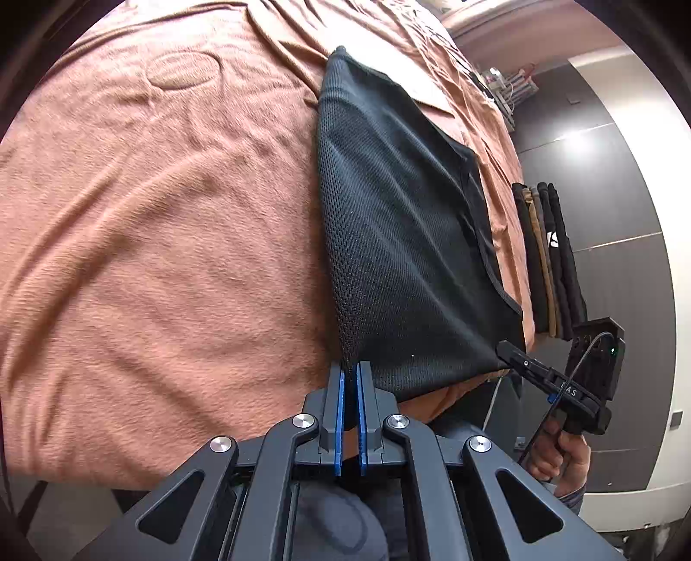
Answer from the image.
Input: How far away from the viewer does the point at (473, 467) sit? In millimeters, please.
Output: Looks like 56 millimeters.
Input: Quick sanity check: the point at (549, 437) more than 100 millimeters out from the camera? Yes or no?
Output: Yes.
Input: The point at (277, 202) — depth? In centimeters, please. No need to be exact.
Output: The camera is 14 centimeters from the point at (277, 202).
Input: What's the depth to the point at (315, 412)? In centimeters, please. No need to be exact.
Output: The camera is 9 centimeters from the point at (315, 412).
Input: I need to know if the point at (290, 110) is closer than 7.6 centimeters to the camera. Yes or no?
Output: No.
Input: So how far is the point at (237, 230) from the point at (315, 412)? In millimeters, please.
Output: My estimate is 95 millimeters.
